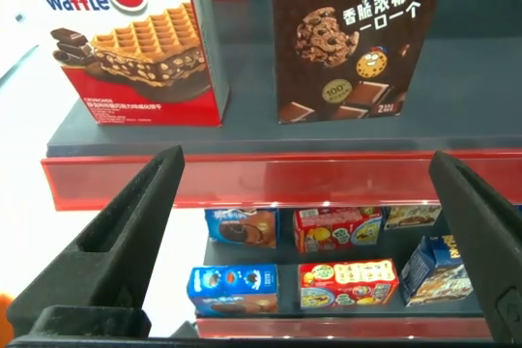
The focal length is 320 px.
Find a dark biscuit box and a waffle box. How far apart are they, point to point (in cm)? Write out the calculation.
Dark biscuit box: pixel (353, 58), depth ≈ 17.5 cm
Waffle box: pixel (137, 58), depth ≈ 18.3 cm
Difference in the image plane ≈ 12.3 cm
Depth difference = 18.3 − 17.5 = 0.8 cm
Total distance = √(difference in the image plane² + depth difference²) = √(12.3² + 0.8²) = 12.3 cm
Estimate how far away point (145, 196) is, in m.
0.10
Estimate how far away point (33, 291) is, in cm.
6.7
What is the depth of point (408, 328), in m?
0.48
